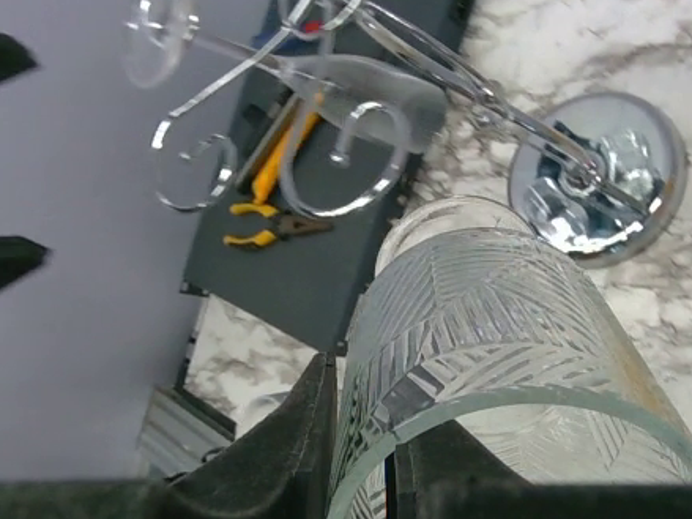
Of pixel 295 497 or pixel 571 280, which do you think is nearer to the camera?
pixel 295 497

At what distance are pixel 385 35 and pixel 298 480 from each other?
0.251 metres

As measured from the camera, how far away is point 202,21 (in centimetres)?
81.6

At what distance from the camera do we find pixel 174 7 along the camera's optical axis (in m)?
0.320

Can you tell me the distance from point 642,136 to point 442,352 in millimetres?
435

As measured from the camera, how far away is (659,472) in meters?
0.125

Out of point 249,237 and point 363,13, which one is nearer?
point 363,13

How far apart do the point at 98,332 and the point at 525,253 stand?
763 mm

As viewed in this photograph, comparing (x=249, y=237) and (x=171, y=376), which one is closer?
(x=249, y=237)

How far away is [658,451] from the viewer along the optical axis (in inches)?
4.96

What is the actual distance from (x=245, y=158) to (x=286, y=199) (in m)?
0.085

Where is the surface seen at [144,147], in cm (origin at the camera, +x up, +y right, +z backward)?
(13.9, -25.0, -80.0)

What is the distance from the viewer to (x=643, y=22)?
505mm

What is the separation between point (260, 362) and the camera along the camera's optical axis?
0.748m

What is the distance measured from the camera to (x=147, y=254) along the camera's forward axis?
2.725ft

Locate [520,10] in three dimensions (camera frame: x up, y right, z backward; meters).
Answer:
(0.240, 0.169, -0.592)

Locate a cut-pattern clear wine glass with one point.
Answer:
[505,362]

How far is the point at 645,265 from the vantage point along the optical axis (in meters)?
0.466
